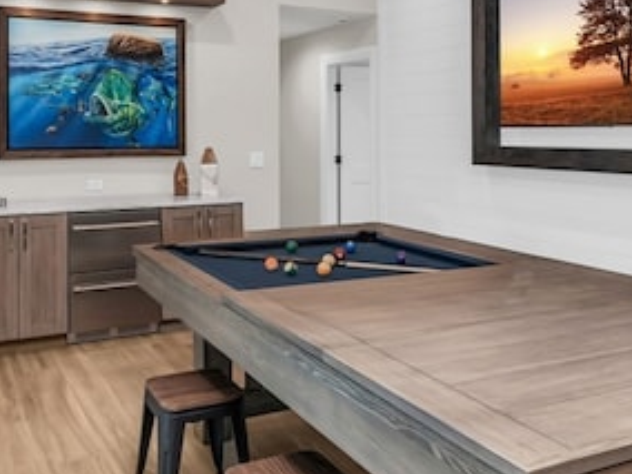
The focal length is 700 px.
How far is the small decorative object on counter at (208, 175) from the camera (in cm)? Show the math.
Edge pixels: (208, 145), (208, 198)
Real size: about 38.8 cm
Size in the image = 198 - 145 = 53 px
Distance = focal length * real size / size in the image = 700 * 38.8 / 53 = 512.5 cm
